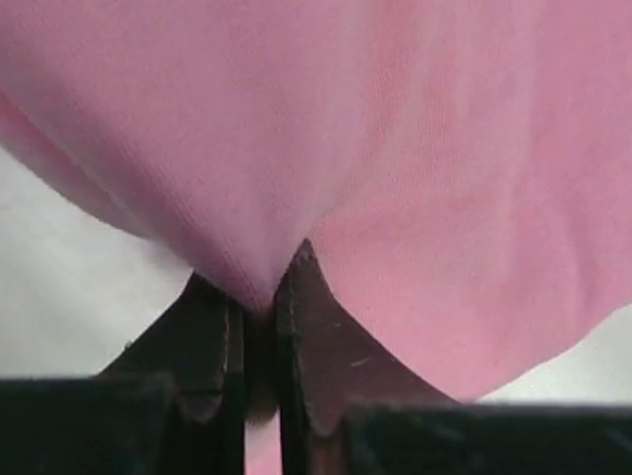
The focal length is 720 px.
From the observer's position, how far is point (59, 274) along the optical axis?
0.685ft

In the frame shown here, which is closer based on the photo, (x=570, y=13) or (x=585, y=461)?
(x=585, y=461)

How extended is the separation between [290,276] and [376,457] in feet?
0.280

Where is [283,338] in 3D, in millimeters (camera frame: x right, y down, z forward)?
(-4, 13, 94)

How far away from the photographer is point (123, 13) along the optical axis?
14.7cm

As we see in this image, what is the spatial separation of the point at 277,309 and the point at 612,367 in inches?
8.11

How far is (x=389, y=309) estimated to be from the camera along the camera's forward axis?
0.647 ft

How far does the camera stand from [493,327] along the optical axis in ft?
0.711

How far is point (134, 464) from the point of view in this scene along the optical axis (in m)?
0.035

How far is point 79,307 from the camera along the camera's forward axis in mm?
215

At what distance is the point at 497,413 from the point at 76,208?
7.22 inches

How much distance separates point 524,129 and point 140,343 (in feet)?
0.461

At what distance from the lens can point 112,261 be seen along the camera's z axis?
211mm

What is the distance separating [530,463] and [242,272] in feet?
0.287

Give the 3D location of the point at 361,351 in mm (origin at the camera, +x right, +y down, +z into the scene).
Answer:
(5, 14, 90)

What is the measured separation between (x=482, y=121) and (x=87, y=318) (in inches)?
5.09

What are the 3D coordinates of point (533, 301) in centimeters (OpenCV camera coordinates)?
(6.4, 1.8, 21.8)

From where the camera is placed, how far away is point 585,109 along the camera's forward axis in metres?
0.203

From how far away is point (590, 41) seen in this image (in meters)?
0.197
